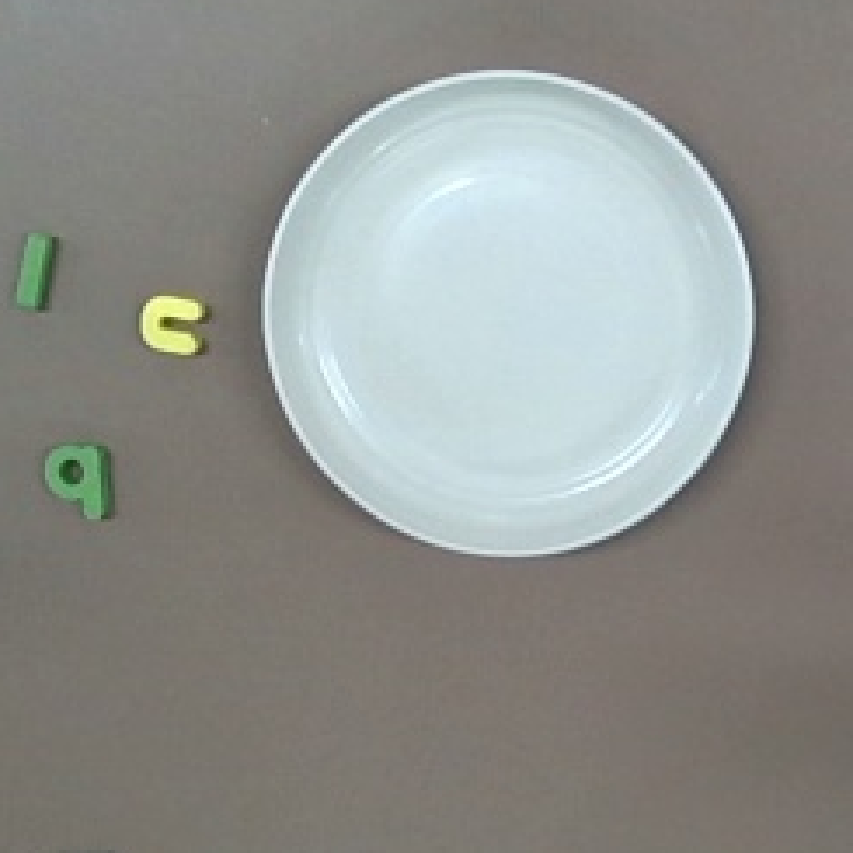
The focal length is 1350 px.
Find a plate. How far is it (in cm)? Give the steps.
Position in the image: (506, 297)
Edges: (266, 313), (750, 313)
Span in the image = 750 - 266 = 484 px
Real span ≈ 19.6 cm
Distance from the camera = focal length * real span / span in the image = 1350 * 19.6 / 484 = 54.7 cm
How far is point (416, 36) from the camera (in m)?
0.550
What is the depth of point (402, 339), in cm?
56.5
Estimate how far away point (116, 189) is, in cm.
55.8
